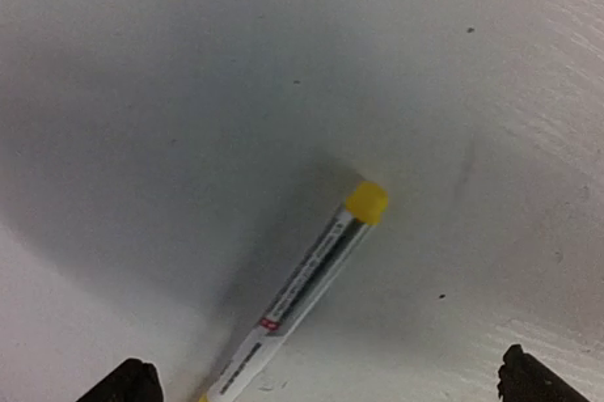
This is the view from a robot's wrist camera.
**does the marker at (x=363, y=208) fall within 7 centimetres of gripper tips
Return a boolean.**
true

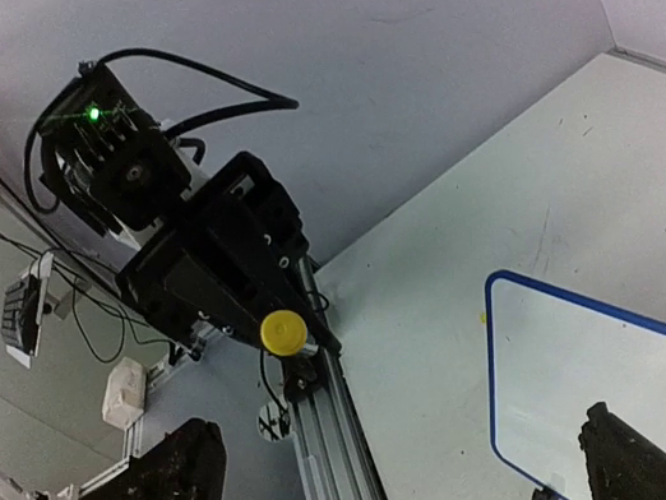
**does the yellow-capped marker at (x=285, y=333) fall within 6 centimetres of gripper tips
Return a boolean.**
false

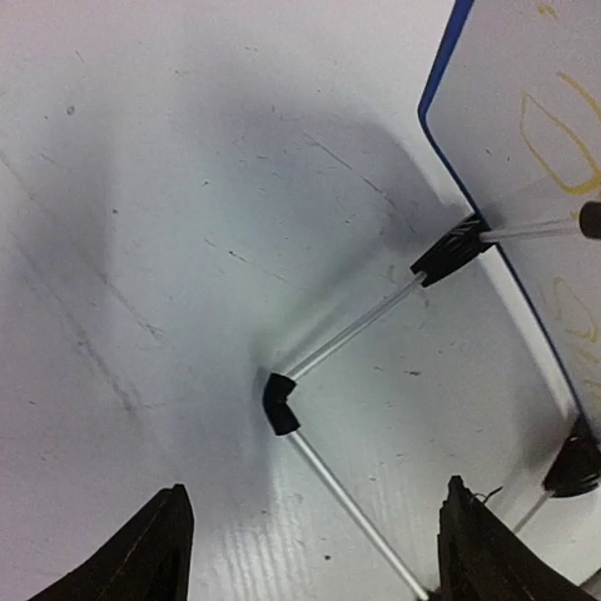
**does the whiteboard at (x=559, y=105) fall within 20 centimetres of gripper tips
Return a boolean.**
true

